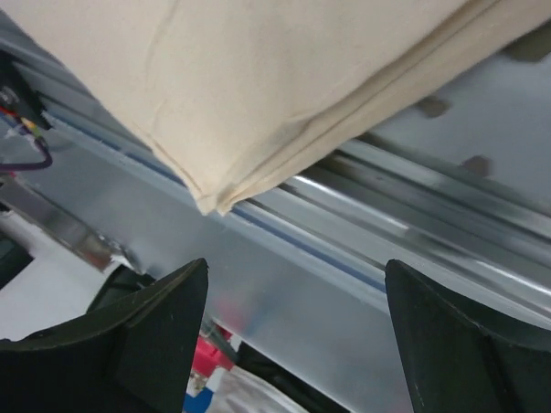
> Operator check: the cloth at pixel (240,90) left or right of TCP?
A: left B: right
A
> Along the gripper's pointing direction, how far is the fingertip plane from the cloth at pixel (240,90)?
A: 4.5cm B: 9.6cm C: 6.6cm
A
